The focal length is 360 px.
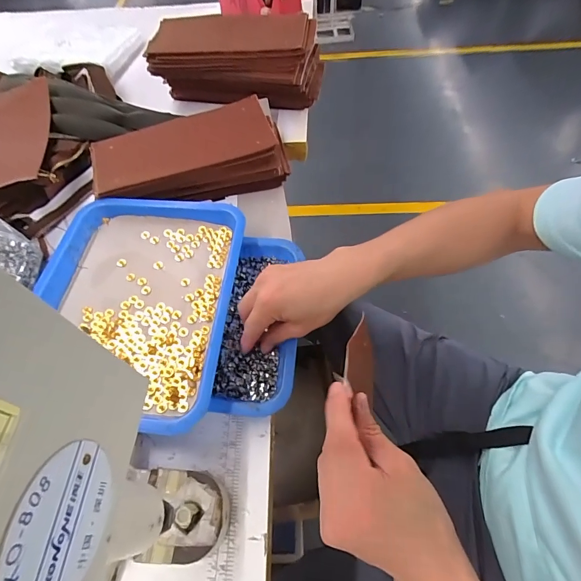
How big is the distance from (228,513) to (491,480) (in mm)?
304

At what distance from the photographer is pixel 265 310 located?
1.146 feet

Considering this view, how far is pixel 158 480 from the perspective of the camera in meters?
0.332

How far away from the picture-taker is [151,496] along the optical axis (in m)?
0.223

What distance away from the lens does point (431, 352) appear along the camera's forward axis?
0.577 meters

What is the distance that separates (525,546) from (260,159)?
540 mm

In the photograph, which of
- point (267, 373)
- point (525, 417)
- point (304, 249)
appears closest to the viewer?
point (267, 373)

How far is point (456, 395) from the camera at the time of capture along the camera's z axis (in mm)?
530

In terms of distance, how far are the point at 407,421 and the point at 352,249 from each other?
0.330m

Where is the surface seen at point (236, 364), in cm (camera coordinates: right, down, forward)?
(-6.1, 8.3, 40.6)

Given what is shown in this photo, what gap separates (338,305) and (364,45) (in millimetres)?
2191

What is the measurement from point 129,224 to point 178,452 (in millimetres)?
292

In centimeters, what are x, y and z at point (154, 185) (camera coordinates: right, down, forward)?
(-18.5, -14.3, 49.2)

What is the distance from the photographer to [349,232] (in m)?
1.465

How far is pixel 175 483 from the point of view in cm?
33.0

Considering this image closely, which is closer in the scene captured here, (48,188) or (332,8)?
(48,188)

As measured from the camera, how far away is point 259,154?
50.1cm

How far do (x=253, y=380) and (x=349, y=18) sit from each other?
94.07 inches

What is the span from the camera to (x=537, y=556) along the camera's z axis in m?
0.357

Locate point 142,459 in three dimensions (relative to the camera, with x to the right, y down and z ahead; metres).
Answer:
(-0.150, 0.172, 0.367)

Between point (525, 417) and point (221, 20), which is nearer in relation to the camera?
point (525, 417)

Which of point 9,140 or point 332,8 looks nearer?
point 9,140

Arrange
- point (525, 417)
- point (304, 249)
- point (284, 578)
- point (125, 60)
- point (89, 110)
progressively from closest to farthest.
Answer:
1. point (525, 417)
2. point (284, 578)
3. point (89, 110)
4. point (125, 60)
5. point (304, 249)
